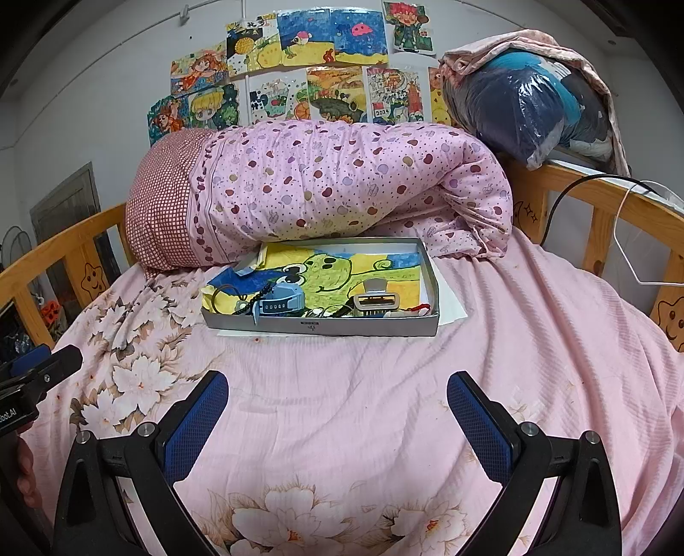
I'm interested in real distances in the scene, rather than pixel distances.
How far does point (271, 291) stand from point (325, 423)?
0.664 ft

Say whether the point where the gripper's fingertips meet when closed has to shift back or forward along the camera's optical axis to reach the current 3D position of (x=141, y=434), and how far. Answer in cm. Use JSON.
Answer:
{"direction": "back", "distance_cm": 7.0}

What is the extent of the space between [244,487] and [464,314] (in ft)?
1.10

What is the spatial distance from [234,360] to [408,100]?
1.30 meters

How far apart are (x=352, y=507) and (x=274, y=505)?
0.206 ft

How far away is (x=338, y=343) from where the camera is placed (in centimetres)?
33.0

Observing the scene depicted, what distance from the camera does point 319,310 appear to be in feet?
1.24

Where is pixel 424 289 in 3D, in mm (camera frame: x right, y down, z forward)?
(141, -14, 410)

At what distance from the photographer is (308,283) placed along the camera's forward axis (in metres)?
0.46

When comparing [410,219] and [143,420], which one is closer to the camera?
[143,420]

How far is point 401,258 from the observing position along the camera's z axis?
49.7cm

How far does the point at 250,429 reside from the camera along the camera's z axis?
228 millimetres

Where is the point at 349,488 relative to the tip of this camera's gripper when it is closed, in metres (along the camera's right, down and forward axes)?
(0.008, 0.116, 0.041)

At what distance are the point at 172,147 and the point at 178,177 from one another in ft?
0.51

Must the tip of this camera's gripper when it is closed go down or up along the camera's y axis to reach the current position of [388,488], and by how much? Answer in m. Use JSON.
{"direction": "down", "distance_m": 0.114}

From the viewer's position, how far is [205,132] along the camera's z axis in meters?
0.61

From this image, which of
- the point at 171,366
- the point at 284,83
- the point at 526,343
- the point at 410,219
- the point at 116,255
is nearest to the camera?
the point at 526,343

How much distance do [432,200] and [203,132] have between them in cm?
68.2

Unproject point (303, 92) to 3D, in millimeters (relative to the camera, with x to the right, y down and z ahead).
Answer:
(-152, -920, 907)

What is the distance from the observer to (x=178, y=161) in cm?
49.2

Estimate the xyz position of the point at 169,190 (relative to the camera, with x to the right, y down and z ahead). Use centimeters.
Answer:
(-39.0, -24.8, 48.2)

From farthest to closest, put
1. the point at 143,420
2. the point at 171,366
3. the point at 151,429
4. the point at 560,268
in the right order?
the point at 560,268
the point at 171,366
the point at 143,420
the point at 151,429

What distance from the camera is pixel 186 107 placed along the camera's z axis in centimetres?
84.2

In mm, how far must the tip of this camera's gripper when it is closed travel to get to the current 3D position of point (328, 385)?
156

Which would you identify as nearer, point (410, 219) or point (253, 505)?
point (253, 505)

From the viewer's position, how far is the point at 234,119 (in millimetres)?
926

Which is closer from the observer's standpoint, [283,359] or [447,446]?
[447,446]
